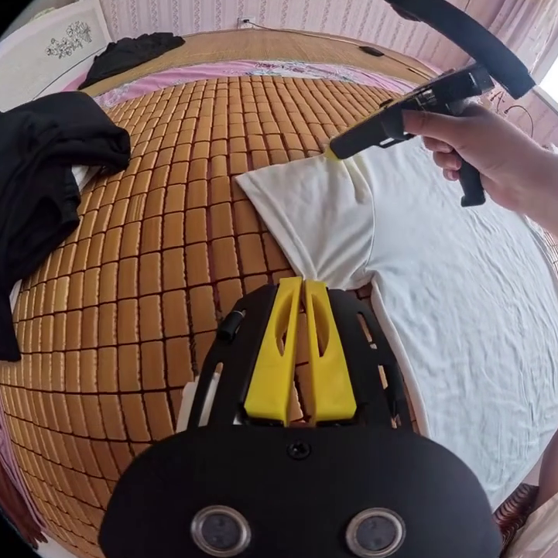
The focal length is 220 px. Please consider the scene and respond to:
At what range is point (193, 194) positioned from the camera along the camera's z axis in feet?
0.695

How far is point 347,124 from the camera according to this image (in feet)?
0.964

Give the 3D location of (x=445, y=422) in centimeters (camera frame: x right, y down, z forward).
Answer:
(14.7, 13.4, 13.4)

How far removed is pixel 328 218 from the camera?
204mm

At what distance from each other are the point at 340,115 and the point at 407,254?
0.285 metres

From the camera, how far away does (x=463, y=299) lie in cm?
18.2

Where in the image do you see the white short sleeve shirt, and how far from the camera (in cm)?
[445, 288], 18.7 cm

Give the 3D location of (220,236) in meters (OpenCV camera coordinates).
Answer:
(-0.055, -0.039, 0.196)

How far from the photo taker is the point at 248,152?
24.2 cm

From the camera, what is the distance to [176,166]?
0.228 m

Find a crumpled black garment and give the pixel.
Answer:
[11,187]

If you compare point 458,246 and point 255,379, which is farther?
point 458,246

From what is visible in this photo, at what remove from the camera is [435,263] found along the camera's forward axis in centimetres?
19.8

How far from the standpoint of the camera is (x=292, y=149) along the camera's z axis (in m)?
0.250

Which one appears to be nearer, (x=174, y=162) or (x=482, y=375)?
(x=482, y=375)

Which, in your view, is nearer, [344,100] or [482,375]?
[482,375]

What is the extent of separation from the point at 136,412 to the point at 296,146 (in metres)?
0.329

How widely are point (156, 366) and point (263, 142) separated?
27.2 centimetres
